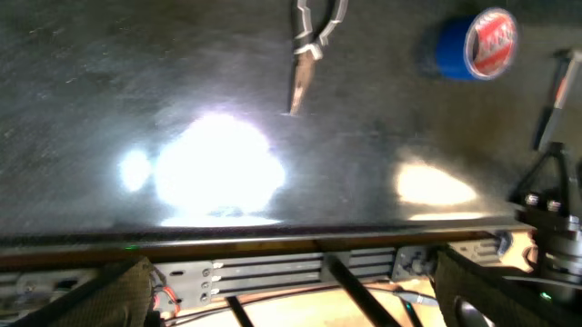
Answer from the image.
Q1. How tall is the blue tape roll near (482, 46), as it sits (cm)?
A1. About 5.4 cm.

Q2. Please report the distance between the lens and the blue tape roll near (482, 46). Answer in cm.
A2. About 41.4 cm.

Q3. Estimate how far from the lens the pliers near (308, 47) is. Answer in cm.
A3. About 34.9 cm.

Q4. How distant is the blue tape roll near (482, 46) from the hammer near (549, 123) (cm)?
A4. About 27.0 cm.

